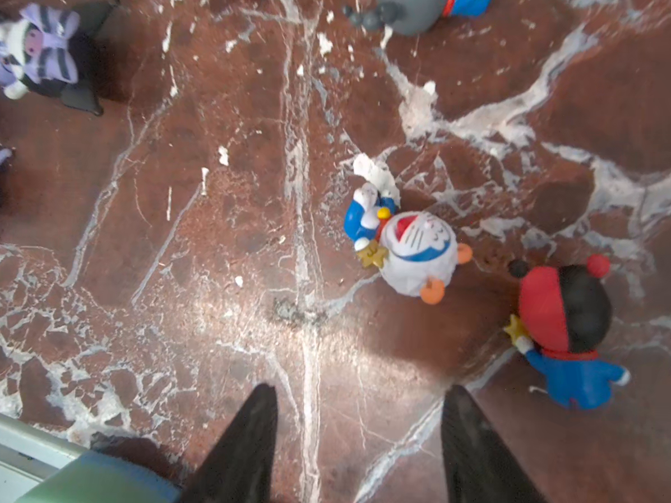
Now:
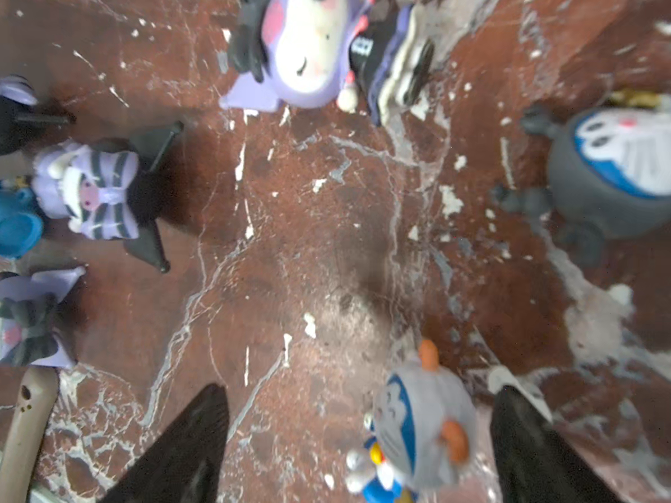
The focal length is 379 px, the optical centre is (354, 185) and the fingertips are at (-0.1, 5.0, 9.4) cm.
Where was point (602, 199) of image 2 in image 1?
out of view
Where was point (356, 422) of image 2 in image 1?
[260, 225]
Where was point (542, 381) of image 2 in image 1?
[387, 157]
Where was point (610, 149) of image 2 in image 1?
out of view
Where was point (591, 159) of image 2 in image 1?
out of view
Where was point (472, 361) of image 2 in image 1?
[342, 154]
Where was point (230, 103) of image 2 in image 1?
out of view
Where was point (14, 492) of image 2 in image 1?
out of view
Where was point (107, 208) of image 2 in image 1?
[51, 51]
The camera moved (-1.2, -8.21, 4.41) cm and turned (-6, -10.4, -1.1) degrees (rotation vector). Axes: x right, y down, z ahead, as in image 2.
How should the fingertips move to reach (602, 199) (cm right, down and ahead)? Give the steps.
In image 1: out of view, so can't triangulate
Estimated depth ≈ 8.1 cm
Right of the camera = (x - centre x) × depth / focal length = (602 - 354) × 8.1 / 379 = 5.3 cm
Down from the camera = (y - centre y) × depth / focal length = (199 - 185) × 8.1 / 379 = 0.3 cm
From the fingertips = (right, down, depth) - fingertips = (5.3, 0.3, 8.1) - (-0.1, 5.0, 9.4) = (5.4, -4.7, -1.3) cm
Is that point where the fingertips would close? no
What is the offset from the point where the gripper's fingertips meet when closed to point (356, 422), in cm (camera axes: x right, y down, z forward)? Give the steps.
In image 1: (260, 225)
Lens distortion: small
Corrected for the turn = (260, 225) rotated by (6, 10.4, 1.1) degrees = (331, 183)
Shift in y = 183 - 422 = -239 px
Pixels from centre = 183 - 185 = -2 px
Depth = (focal length × move down - pixels from centre × move ahead) / shift = (379 × (-8.21) - (-2) × 4.41) / (-239) = (-3111.59 - (-8.82)) / (-239) = -3102.77 / (-239) = 13.0 cm
Right of the camera ≈ 0.1 cm
Down from the camera ≈ 7.6 cm
From the fingertips = (right, down, depth) - fingertips = (0.1, 7.6, 13.0) - (-0.1, 5.0, 9.4) = (0.2, 2.6, 3.6) cm
Is that point where the fingertips would close? no
